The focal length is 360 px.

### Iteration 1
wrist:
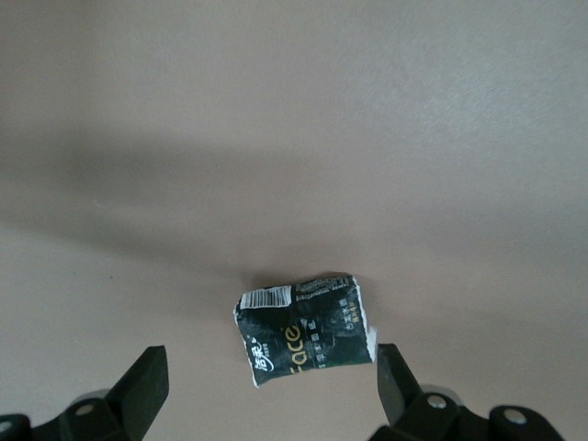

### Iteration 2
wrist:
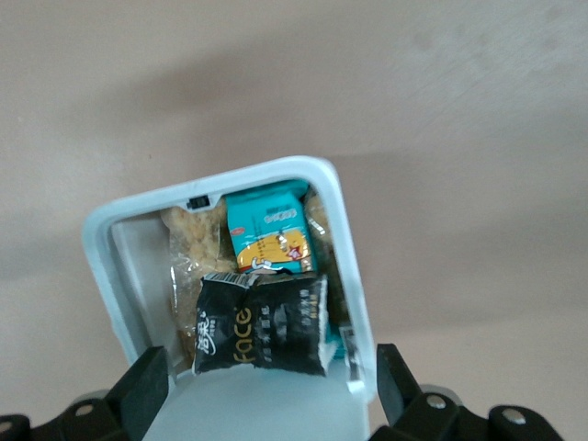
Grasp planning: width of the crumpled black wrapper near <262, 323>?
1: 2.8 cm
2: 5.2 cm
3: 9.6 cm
2

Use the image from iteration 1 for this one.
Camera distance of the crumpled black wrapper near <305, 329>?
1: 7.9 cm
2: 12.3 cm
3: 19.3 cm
3

